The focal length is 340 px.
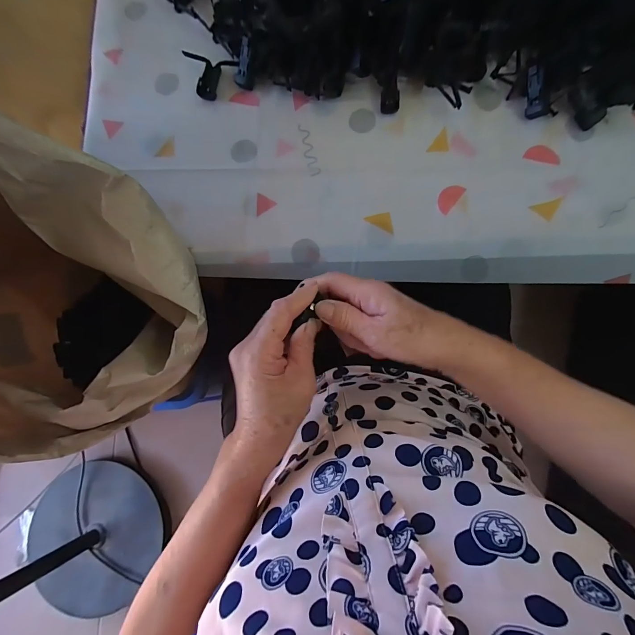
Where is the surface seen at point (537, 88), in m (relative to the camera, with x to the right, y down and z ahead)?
(0.235, -0.244, 0.366)

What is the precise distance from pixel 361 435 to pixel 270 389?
3.59 inches

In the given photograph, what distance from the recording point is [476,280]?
0.375m

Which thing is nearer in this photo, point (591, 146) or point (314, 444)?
point (314, 444)

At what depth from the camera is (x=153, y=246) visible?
337mm

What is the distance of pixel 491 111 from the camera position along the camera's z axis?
389 mm

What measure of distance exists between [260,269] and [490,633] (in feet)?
1.089

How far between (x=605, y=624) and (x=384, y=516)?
115mm

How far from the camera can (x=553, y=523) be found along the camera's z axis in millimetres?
212

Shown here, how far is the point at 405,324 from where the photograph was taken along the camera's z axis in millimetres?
265

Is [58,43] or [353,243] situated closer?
[353,243]

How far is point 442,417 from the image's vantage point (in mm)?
327

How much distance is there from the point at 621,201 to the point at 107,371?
1.901 feet

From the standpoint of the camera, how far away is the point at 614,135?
378 mm

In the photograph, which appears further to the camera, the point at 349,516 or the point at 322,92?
the point at 322,92

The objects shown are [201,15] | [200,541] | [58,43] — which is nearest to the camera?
[200,541]

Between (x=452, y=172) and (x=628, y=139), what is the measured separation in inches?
7.65

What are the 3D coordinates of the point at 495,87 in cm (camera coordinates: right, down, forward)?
(20.5, -26.6, 39.6)

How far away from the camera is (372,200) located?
1.242 feet

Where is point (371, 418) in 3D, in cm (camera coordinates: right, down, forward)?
(4.9, 9.4, 31.6)

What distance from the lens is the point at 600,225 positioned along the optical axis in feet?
1.183

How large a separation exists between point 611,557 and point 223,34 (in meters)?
0.603

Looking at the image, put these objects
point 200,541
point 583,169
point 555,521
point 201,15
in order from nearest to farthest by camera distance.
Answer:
point 555,521 → point 200,541 → point 583,169 → point 201,15
